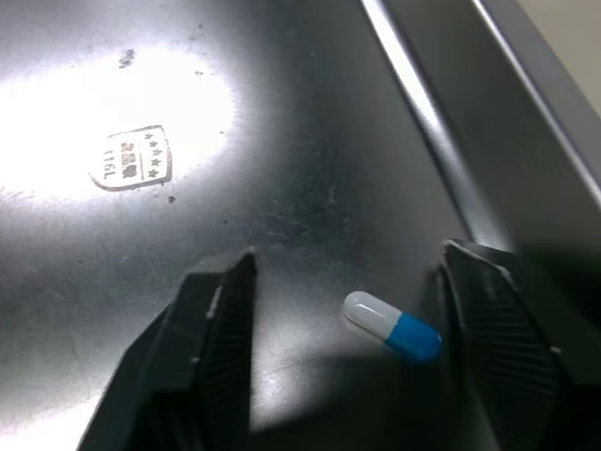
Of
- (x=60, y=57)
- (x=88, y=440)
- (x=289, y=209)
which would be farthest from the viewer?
(x=60, y=57)

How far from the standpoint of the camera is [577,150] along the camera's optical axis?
8.5cm

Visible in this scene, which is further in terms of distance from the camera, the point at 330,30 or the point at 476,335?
the point at 330,30

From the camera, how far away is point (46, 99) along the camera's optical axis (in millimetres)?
123

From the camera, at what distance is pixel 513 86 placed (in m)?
0.098

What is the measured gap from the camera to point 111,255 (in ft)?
0.335

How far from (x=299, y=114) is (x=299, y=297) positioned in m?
0.053

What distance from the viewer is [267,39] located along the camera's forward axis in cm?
13.4

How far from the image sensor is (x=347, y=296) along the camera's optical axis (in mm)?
98

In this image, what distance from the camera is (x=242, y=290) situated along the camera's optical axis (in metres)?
0.096

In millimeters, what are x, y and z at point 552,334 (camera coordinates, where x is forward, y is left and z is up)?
(62, -38, -16)

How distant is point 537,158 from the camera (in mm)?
93

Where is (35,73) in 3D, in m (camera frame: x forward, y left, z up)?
(0.128, 0.079, 0.045)

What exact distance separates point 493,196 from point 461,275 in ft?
0.072

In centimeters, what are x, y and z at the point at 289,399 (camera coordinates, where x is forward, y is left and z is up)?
(9.0, 0.2, -3.7)

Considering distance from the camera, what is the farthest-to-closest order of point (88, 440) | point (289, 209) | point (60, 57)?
point (60, 57) → point (289, 209) → point (88, 440)

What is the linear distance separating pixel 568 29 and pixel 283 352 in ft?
0.442

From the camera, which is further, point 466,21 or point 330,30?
point 330,30

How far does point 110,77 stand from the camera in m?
0.127

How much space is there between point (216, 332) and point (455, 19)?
101 millimetres

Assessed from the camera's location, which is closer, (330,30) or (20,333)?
(20,333)

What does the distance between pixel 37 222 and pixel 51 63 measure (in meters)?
0.055

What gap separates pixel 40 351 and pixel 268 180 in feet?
0.213
